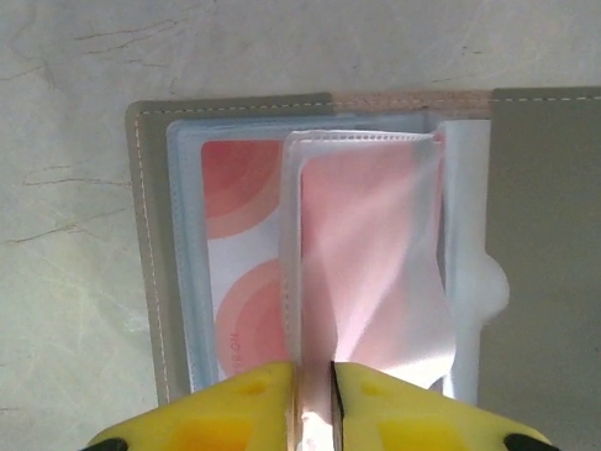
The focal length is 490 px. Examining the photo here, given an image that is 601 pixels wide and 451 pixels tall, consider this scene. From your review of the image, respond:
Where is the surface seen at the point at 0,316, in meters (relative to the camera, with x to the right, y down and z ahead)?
(-0.104, 0.031, 0.169)

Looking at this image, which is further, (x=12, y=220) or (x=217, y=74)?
(x=12, y=220)

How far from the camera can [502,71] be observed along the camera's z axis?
12.4cm

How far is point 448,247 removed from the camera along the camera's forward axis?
13.3 centimetres

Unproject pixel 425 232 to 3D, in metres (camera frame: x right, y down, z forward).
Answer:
(0.033, 0.002, 0.127)

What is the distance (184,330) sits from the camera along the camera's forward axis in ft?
0.517

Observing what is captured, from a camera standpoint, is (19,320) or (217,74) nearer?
(217,74)

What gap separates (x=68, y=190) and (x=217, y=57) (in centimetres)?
6.4

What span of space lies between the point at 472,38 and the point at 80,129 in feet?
0.378

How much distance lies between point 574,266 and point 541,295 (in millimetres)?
12

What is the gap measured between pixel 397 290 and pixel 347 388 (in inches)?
1.93

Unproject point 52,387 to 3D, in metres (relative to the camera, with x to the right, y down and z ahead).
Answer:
(-0.087, 0.057, 0.173)

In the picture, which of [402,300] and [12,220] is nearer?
[402,300]

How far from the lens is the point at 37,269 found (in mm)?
162

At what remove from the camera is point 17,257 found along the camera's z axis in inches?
6.36

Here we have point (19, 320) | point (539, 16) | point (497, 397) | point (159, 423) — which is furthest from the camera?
point (19, 320)

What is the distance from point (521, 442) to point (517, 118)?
8.9cm

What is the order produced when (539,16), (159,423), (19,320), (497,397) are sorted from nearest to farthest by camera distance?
1. (159,423)
2. (539,16)
3. (497,397)
4. (19,320)

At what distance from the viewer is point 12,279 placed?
0.539ft

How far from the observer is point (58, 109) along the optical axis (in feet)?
0.477

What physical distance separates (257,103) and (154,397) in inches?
4.14

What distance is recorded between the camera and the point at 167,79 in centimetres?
13.8

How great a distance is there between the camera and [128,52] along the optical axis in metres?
0.138
